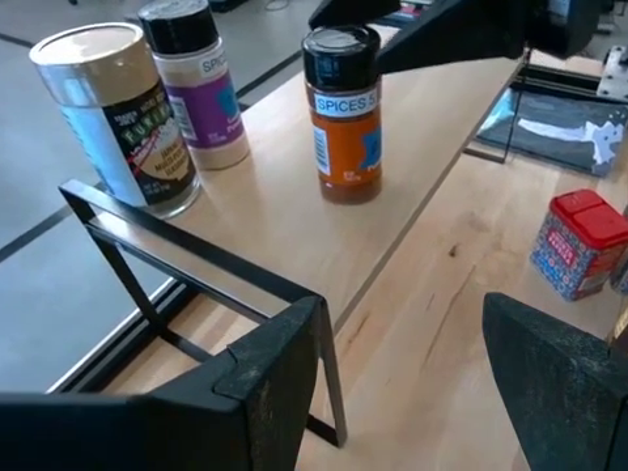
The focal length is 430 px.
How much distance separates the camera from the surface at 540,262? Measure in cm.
39.9 cm.
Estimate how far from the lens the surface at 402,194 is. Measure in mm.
293 mm.
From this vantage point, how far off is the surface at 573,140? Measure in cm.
53.8 cm.
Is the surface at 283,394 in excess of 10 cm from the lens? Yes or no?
No.
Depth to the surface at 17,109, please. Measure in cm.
265.1 cm.
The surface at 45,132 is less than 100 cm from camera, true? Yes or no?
No.
